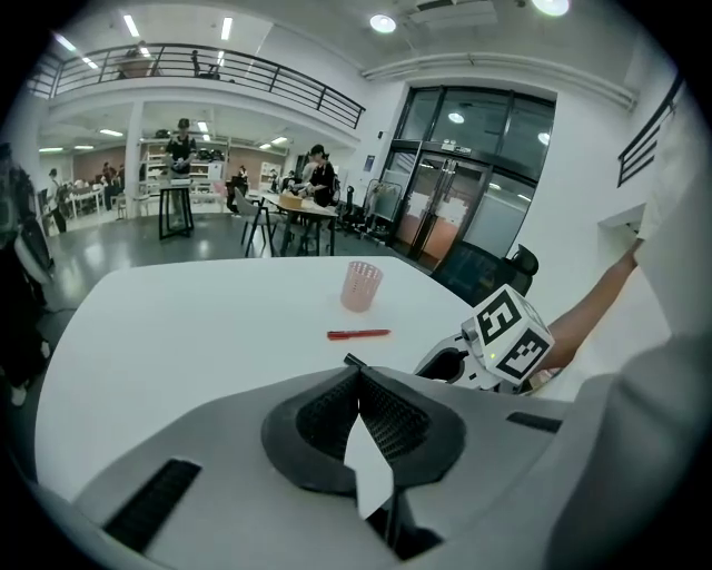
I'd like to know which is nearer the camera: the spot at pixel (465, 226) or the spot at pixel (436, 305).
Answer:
The spot at pixel (436, 305)
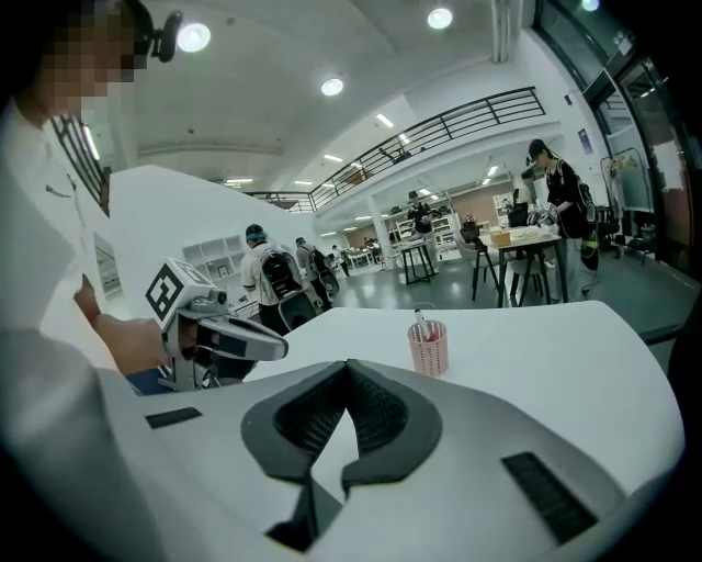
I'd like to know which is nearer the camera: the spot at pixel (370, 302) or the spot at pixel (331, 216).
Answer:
The spot at pixel (370, 302)
